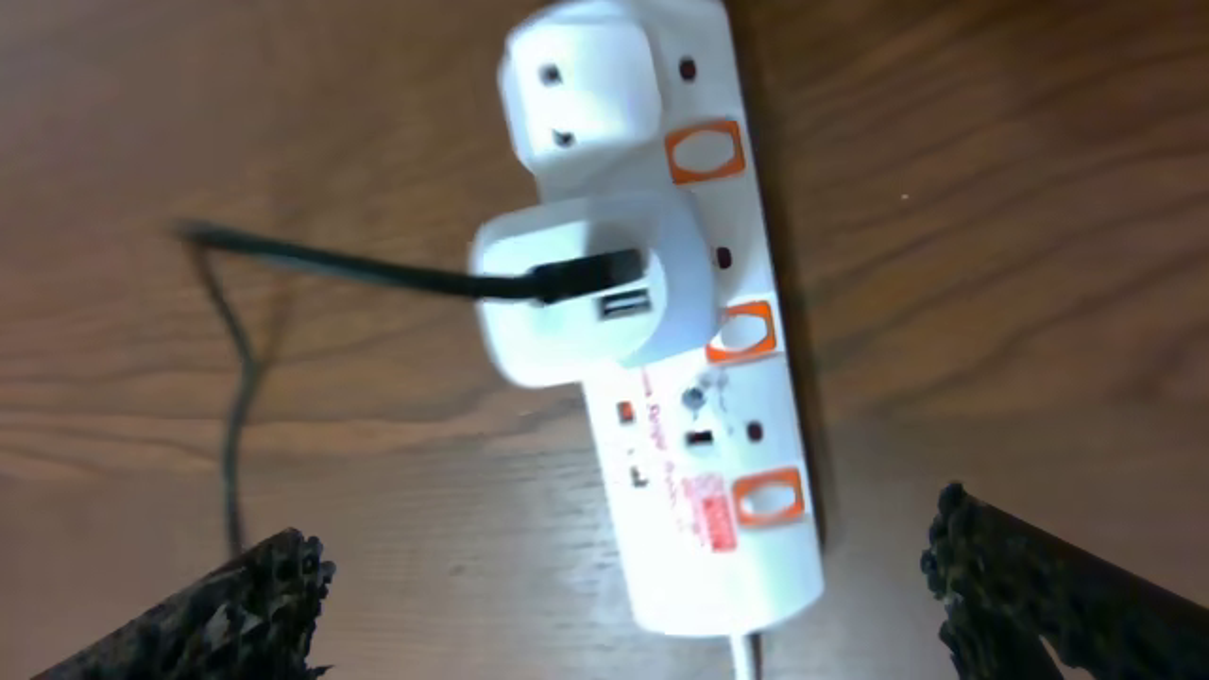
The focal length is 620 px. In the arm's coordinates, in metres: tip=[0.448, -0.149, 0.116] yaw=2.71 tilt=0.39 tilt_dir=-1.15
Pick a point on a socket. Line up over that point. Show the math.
Socket: at (728, 471)
Spot straight below the gripper: (695, 396)
Offset right in the picture ≈ 0.011 m
Offset up in the picture ≈ -0.024 m
Picture right, in the arm's axes = (cos(yaw), sin(yaw)) = (cos(2.71), sin(2.71)) = (-0.908, 0.418)
Picture up, in the arm's axes = (-sin(yaw), cos(yaw)) = (-0.418, -0.908)
Move = offset right × picture right + offset up × picture up = 0.011 × (-0.908, 0.418) + (-0.024) × (-0.418, -0.908) = (0.000, 0.026) m
Target = tip + move = (0.448, -0.149) + (0.000, 0.026) = (0.448, -0.123) m
Length of the move = √(0.000² + 0.026²) = 0.026 m
Lined up to begin with (within 0.02 m)? 0.026 ≥ 0.02, so no
